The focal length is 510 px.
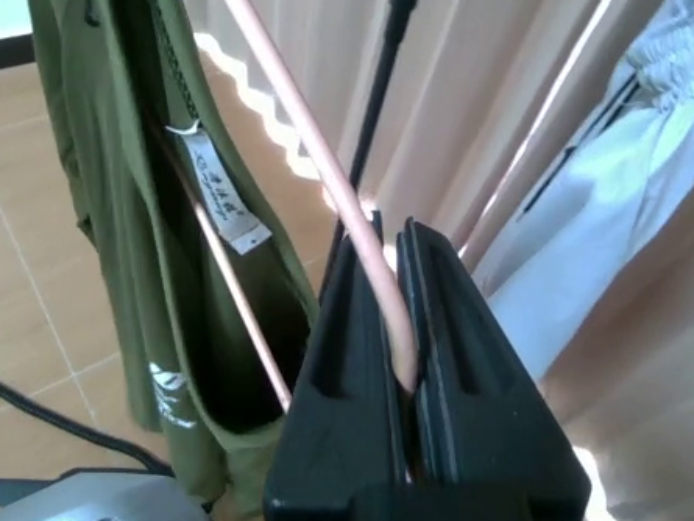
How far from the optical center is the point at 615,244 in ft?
0.96

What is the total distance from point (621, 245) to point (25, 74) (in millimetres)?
1723

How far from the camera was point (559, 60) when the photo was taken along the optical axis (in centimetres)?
68.5

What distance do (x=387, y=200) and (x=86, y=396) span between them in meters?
0.77

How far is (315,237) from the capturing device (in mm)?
1301

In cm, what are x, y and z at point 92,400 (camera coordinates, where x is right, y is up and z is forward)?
(-51.7, -28.5, 103.3)

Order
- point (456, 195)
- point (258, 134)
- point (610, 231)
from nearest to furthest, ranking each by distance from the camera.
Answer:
point (610, 231) < point (456, 195) < point (258, 134)

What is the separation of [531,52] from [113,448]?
1.01 meters

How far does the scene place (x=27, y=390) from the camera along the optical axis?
3.367ft

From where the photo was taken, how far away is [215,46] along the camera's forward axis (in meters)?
1.50

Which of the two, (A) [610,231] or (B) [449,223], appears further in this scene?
(B) [449,223]

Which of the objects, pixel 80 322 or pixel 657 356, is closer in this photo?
pixel 657 356

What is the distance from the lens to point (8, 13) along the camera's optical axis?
150.1cm

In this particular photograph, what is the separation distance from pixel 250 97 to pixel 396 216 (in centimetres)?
61.8

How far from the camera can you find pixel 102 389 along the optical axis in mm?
1047

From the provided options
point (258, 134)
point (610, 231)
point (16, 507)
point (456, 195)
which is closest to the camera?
point (610, 231)

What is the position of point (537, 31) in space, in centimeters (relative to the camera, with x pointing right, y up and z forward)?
(26.3, 31.5, 68.8)

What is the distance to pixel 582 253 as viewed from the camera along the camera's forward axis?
0.30 m

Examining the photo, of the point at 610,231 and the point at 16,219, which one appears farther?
the point at 16,219

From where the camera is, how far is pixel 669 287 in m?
0.72

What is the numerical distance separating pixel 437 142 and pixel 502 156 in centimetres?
14.0

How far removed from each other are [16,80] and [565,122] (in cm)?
151.8

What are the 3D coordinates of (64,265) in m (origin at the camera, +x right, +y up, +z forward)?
(-0.658, -0.013, 1.184)
